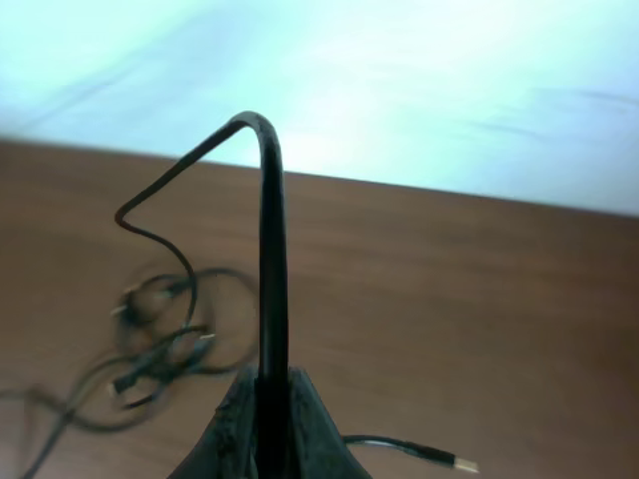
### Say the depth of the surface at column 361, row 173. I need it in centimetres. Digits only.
60.7

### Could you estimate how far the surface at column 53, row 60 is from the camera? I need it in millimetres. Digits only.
496

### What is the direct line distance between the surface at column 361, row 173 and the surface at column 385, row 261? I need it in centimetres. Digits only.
12.9

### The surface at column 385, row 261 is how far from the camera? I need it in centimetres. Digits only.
56.8

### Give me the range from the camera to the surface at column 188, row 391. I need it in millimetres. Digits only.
500

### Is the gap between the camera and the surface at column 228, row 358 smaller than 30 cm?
no

